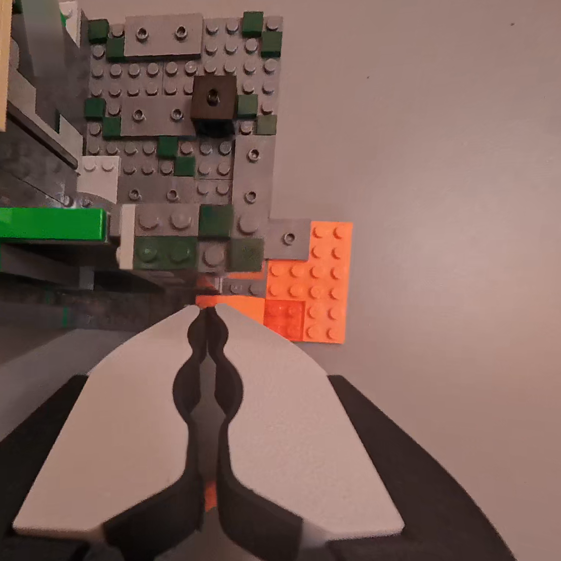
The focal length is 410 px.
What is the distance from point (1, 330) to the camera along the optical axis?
166mm

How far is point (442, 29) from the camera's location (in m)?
0.189

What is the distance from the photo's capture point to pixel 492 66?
0.187 metres

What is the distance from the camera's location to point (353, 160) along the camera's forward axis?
18.1 cm

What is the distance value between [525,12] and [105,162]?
170 mm

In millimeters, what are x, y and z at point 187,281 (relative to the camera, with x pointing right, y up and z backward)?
(-31, -2, -126)

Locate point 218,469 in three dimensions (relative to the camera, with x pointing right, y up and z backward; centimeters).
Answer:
(-1.2, -3.6, -7.1)

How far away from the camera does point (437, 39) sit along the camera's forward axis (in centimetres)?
18.8

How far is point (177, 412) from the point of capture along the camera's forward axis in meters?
0.079

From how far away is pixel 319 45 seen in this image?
0.612 feet

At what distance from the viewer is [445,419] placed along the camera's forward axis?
0.170 metres

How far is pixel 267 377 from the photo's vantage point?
93mm

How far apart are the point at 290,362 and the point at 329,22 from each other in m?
0.151

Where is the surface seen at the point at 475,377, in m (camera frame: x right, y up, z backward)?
(0.073, -0.041, -0.173)
